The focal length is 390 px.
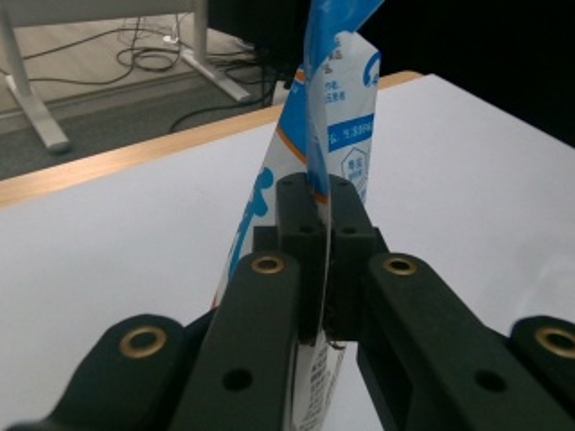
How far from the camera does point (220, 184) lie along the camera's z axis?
1.020ft

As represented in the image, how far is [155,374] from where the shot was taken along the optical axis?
5.4 centimetres

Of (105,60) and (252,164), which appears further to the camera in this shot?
(105,60)

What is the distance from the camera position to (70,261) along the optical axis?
9.23 inches

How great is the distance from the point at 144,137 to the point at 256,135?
1176 mm

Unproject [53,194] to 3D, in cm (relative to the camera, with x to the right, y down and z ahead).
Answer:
(-16.4, -1.4, 27.0)

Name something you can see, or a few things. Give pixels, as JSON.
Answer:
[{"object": "pouch", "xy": [327, 115]}]

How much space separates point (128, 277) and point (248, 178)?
12.7cm

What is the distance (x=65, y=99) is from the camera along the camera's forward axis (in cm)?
149.2

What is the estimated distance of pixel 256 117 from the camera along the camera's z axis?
0.42m

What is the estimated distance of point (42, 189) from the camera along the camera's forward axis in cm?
29.5

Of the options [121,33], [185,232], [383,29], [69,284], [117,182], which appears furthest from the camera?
[121,33]

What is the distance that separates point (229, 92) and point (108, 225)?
5.212 ft

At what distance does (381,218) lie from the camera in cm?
31.6

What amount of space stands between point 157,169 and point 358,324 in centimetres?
26.0

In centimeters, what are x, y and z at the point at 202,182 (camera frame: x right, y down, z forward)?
(-6.7, -2.6, 30.8)

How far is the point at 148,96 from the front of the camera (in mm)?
1624

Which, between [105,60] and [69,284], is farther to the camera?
[105,60]
